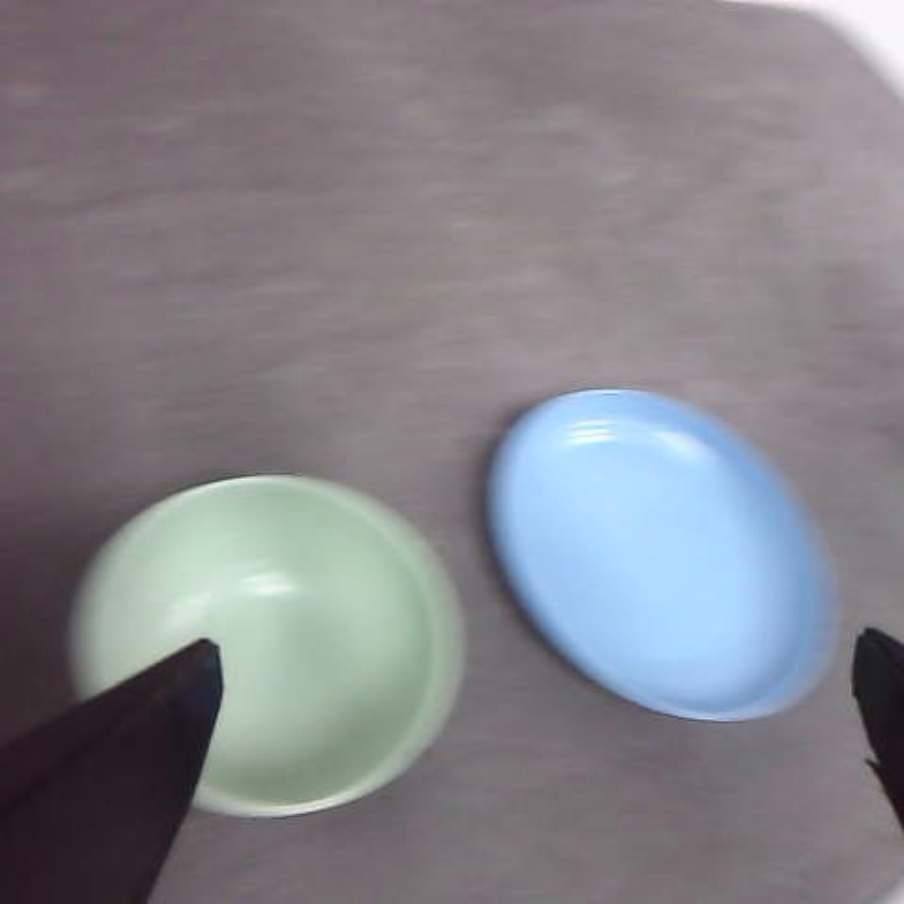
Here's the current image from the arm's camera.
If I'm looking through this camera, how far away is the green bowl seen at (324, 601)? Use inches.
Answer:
15.6
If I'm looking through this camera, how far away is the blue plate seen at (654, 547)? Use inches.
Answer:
19.4
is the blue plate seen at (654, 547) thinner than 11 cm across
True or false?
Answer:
false
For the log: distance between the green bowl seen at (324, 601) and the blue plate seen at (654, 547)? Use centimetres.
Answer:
19.3
